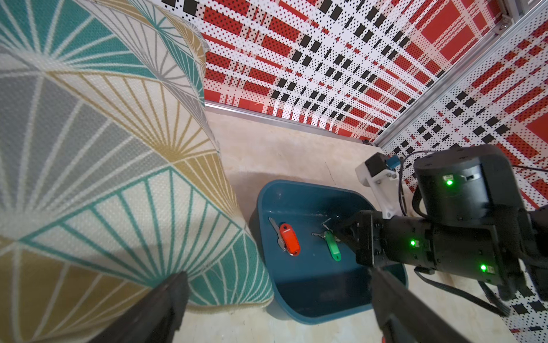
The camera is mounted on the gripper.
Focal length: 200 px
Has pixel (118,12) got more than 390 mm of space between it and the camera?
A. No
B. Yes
A
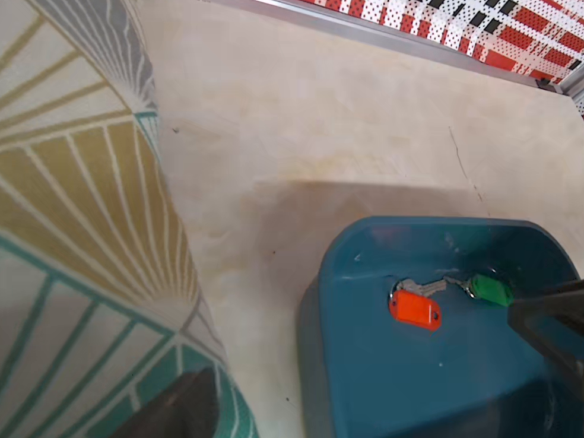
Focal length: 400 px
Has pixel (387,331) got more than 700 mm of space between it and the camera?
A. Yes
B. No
B
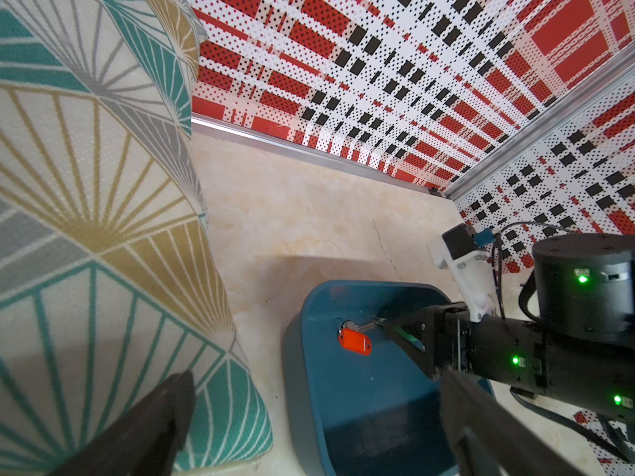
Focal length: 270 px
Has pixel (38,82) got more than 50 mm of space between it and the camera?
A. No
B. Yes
B
